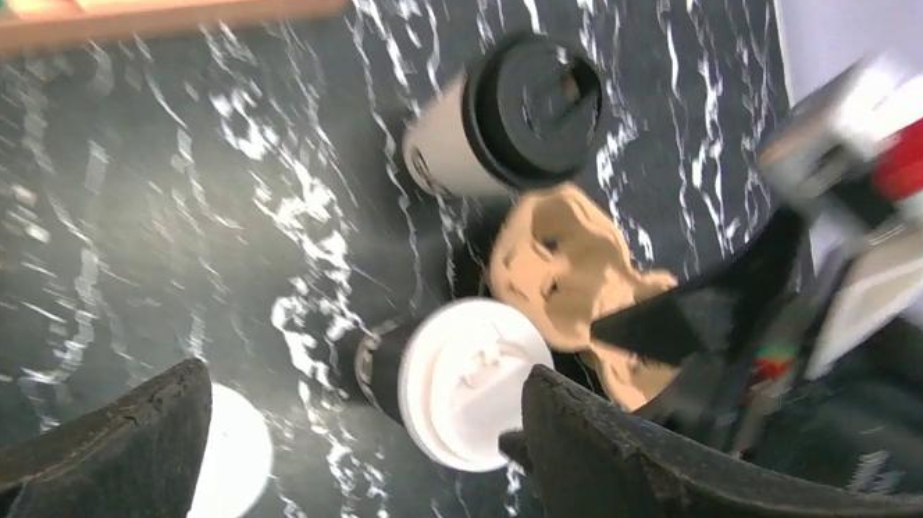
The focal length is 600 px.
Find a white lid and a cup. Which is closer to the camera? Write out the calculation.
White lid: at (470, 379), depth ~ 30.7 cm
Cup: at (438, 143), depth ~ 36.0 cm
Comparison: 30.7 < 36.0
Answer: white lid
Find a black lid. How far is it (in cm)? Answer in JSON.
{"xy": [533, 109], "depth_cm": 31.3}
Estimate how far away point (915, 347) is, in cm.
18.2
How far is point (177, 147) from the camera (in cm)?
36.1
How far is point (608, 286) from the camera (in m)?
0.43
